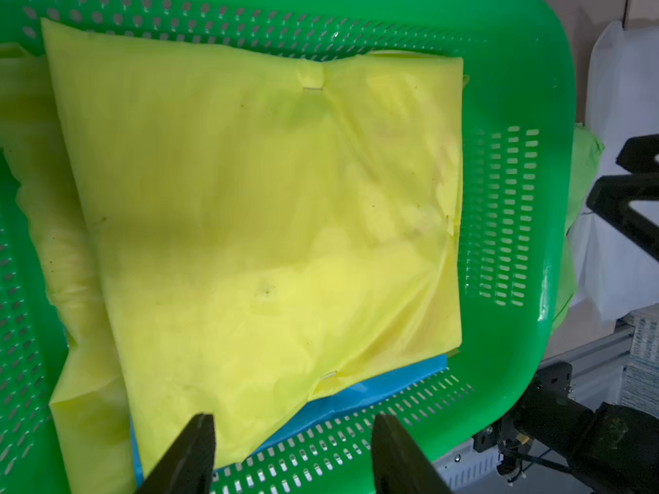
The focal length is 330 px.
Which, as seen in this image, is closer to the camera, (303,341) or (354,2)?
(354,2)

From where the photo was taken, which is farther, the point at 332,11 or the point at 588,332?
the point at 588,332

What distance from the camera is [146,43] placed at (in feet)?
0.412

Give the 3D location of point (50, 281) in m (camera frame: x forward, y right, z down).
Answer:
(0.146, -0.135, 0.015)

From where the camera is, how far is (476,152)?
10.62 inches

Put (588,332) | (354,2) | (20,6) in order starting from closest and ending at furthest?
(20,6) → (354,2) → (588,332)

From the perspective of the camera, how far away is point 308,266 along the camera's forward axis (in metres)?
0.172

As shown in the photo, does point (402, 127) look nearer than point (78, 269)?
No

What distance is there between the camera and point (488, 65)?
23.0 centimetres

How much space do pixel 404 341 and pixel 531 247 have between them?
0.118m

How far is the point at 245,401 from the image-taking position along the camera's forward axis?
0.167 m

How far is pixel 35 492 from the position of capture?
0.489 ft

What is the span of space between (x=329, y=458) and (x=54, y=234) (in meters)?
0.194

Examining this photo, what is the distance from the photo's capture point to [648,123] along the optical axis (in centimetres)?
41.8

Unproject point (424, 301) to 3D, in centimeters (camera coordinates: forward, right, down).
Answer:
(22.5, 6.2, 3.4)

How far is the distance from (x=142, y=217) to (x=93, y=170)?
25 millimetres

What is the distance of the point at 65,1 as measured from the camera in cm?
10.8

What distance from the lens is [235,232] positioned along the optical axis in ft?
0.498

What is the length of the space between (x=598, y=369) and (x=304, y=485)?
58.1cm

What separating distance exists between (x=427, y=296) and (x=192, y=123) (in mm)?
173

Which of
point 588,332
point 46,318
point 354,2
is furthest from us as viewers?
point 588,332

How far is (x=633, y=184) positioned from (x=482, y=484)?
42.8 cm

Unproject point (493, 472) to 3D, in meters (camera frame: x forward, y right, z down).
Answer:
(0.459, 0.218, 0.284)
